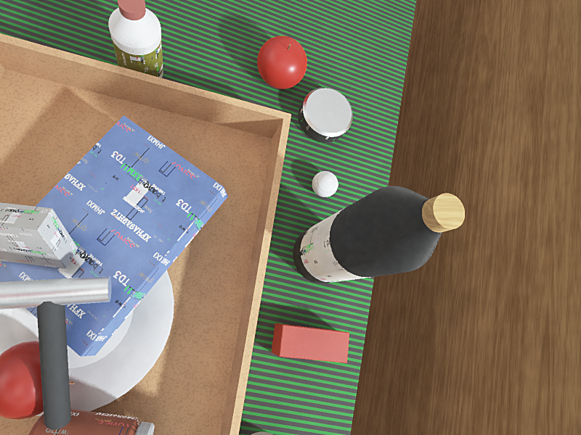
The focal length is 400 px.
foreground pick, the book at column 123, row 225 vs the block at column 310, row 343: the book
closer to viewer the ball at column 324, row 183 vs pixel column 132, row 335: pixel column 132, row 335
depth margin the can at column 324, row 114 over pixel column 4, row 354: 20.8 centimetres
